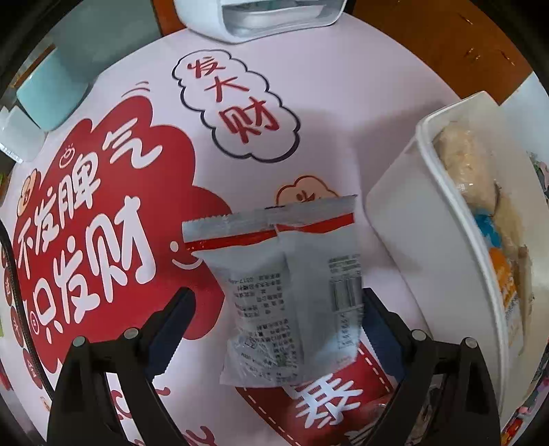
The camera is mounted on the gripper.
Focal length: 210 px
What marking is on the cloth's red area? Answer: Large white Chinese characters
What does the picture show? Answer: A clear and silvery wrapped packet lies on a pink and red patterned cloth between dark gripper fingers, with a white bin of items to the right.
What's the camera's distance to the white bin at column 405, row 247? Answer: Approximately 118 millimetres.
Work out whether the silver packet at column 292, row 295 or the point at column 343, row 113 is the more distant one. Answer: The point at column 343, row 113.
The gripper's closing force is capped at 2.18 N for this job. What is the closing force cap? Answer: 2.18 N
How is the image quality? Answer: Slightly grainy, but mostly clear
